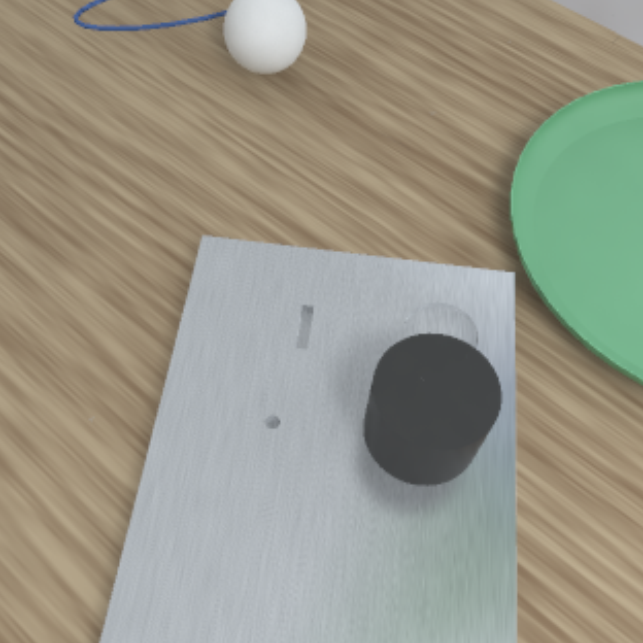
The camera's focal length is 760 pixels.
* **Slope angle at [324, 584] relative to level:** 0 degrees
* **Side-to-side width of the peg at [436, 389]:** 5.3 cm
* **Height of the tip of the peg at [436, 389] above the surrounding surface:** 4.3 cm
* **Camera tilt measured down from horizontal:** 59 degrees
